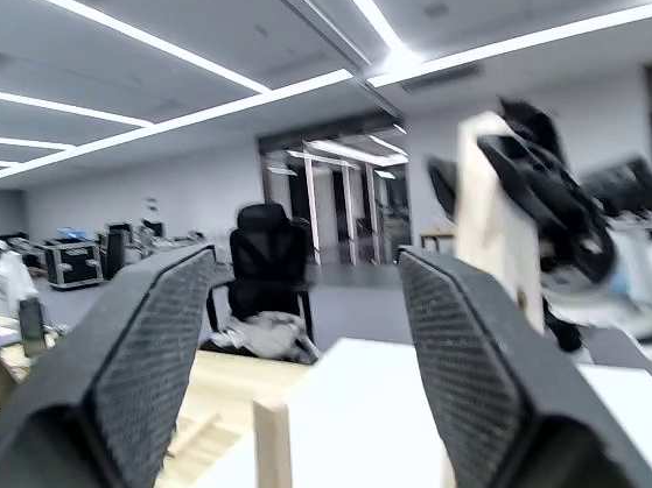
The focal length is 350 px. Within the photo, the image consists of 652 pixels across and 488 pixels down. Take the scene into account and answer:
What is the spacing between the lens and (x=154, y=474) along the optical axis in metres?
0.066

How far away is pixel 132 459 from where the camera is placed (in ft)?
0.193

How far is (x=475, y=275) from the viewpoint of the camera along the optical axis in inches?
2.87

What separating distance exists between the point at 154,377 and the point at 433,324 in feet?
0.187

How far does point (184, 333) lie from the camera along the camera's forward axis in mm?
77

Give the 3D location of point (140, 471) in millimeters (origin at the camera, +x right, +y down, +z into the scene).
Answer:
(-33, 41, 61)

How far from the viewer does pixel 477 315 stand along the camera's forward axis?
63 millimetres

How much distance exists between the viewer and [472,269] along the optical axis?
0.076m

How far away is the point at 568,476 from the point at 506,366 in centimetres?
1.5

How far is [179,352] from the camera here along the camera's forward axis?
0.074 m

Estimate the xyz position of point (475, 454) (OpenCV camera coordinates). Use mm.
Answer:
(26, 37, 63)

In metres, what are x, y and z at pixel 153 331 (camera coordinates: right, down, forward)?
(-0.032, 0.016, 0.064)

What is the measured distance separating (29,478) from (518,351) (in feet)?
0.237

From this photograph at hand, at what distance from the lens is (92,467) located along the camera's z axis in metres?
0.055

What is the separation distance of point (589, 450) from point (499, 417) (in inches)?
0.45

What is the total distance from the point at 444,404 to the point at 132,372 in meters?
0.060

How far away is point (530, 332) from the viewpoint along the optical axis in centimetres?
6.1

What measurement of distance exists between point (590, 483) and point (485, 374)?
0.69 inches
